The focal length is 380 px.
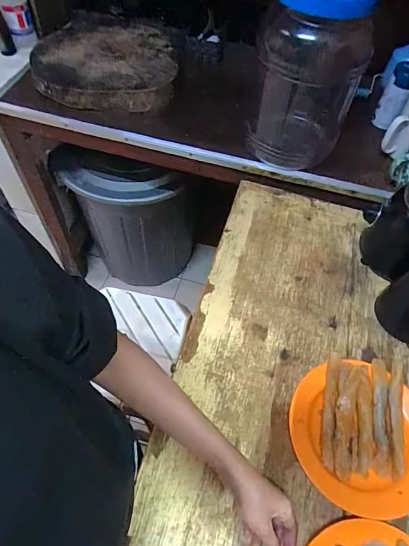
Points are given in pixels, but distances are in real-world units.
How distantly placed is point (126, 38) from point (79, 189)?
1.392ft

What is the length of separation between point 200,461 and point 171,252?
1.11m

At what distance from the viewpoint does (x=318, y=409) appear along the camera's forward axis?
0.58m

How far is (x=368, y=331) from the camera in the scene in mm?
673

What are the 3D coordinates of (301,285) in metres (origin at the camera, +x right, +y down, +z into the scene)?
(0.187, 0.024, 0.722)

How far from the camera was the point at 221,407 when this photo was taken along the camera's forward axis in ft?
1.92

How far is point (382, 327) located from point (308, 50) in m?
0.52

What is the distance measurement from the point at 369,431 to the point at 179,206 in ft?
3.78

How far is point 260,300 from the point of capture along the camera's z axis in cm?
69.7

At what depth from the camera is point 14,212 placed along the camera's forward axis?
1.06 metres

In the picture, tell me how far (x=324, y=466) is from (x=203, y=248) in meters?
1.14

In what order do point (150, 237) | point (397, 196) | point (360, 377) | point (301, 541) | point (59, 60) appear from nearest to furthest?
1. point (301, 541)
2. point (360, 377)
3. point (397, 196)
4. point (59, 60)
5. point (150, 237)

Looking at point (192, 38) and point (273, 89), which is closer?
point (273, 89)

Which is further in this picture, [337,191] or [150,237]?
[150,237]

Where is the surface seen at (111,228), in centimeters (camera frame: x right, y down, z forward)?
(-30.7, -14.8, 124.6)

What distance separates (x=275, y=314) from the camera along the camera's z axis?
2.241ft

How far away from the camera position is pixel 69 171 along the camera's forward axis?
1.11 m

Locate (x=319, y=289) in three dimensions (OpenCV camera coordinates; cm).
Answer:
(22.0, 3.1, 71.6)

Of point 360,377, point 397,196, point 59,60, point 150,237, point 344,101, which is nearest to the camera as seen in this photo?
point 360,377

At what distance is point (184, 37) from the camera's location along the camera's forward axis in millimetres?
1033

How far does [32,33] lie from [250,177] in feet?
2.35

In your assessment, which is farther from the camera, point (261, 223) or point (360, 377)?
point (261, 223)

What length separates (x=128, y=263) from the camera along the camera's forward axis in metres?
1.33
